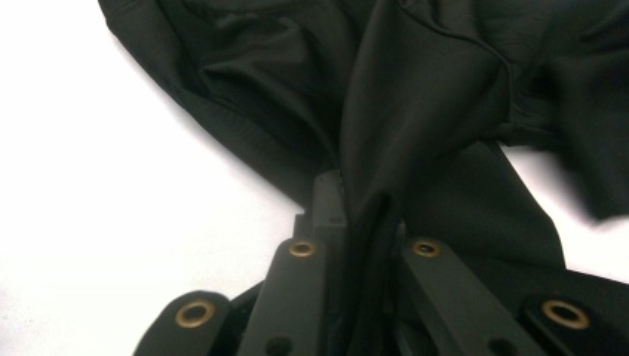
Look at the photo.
Okay, how far behind pixel (x=192, y=229) does pixel (x=203, y=135) sit (millimeters)? No need to be exact. Answer in a sentence.
The distance from the camera to pixel (x=203, y=135) exceeds that to pixel (x=192, y=229) by 22 mm.

Estimate the camera's range to pixel (x=28, y=294). In millimeters, please. No need to be exact. Tell me briefly.
The camera is separated from pixel (x=28, y=294) by 115 mm.

Quick one: pixel (x=545, y=101) nearer the lens than pixel (x=103, y=111)? Answer yes or no.
No.

Find the distance between pixel (x=28, y=294) and pixel (x=192, y=229). In millimeters, please. No need to be exact. Answer in a sentence.
Measured point to point, pixel (x=28, y=294) and pixel (x=192, y=229) are 59 mm apart.

Depth to pixel (x=21, y=45), please. In millimeters, please. No need to be exact. Tell me briefly.
From the lens, pixel (x=21, y=45) is about 169 mm away.

So how far away from us is pixel (x=60, y=27) in this picture (millimeters)? No need to be exact. Answer in a sentence.
The distance between the camera and pixel (x=60, y=27) comes out to 179 mm.

